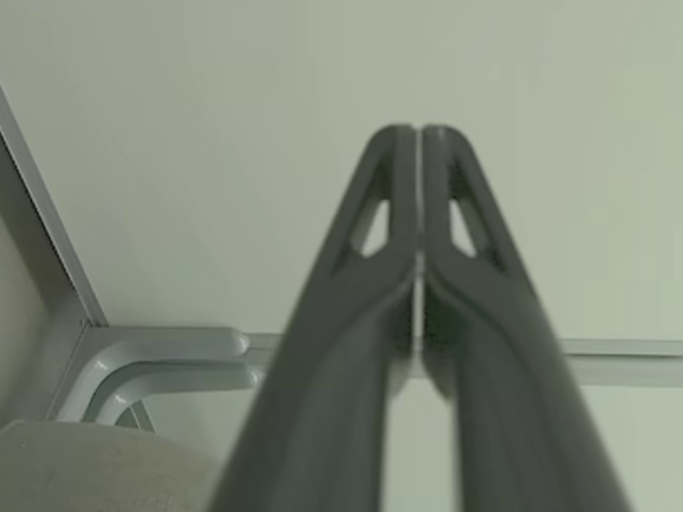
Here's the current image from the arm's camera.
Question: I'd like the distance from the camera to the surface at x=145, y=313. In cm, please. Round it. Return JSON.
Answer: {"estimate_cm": 95}

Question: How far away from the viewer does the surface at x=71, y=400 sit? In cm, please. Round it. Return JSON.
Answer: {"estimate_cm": 94}

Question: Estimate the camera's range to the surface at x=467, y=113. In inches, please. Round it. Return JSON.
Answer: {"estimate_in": 27}

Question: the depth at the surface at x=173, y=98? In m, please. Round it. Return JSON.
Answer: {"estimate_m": 0.71}

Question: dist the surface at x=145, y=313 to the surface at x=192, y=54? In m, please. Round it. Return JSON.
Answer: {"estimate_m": 0.37}

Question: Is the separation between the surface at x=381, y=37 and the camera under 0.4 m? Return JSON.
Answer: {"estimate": false}

